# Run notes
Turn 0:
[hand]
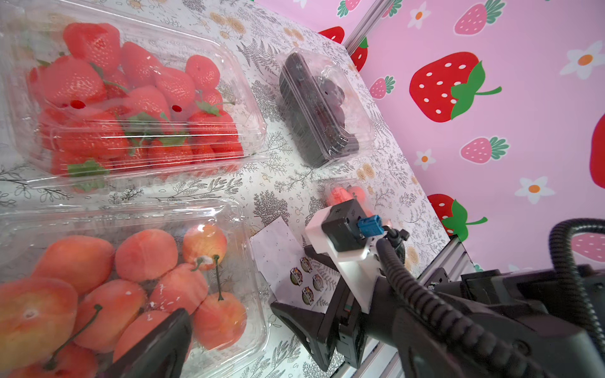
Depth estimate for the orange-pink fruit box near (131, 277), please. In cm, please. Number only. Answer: 16.3
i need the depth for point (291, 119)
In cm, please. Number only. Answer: 38.1
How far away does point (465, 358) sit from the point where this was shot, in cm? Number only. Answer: 6.3
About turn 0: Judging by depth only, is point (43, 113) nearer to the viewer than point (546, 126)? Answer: Yep
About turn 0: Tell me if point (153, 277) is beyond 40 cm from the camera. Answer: Nope
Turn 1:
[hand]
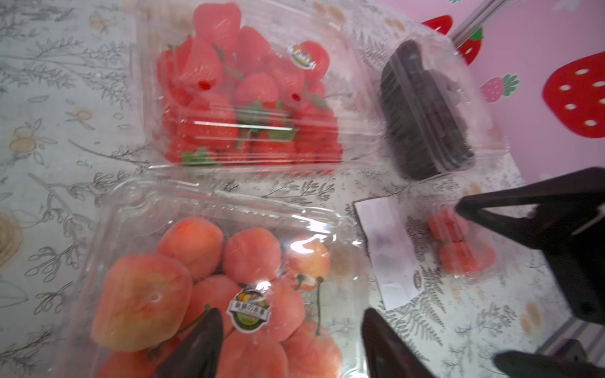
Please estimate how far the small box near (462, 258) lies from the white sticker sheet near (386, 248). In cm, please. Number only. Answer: 10.0
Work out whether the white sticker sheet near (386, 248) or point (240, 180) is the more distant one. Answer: white sticker sheet near (386, 248)
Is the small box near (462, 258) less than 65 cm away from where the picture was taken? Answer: Yep
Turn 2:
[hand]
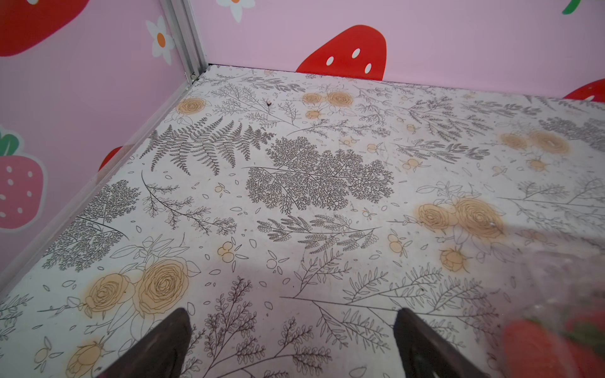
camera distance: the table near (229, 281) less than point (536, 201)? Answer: Yep
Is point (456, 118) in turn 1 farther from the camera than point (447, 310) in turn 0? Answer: Yep
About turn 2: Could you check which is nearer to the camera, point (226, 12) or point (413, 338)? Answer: point (413, 338)
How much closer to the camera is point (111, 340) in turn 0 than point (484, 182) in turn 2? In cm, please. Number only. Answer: 7.4
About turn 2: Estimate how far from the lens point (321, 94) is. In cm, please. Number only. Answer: 31.0
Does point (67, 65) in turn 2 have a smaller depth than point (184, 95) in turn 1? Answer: Nope
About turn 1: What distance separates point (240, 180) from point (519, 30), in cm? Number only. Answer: 82.8
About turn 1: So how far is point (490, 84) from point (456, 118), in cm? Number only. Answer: 53.8
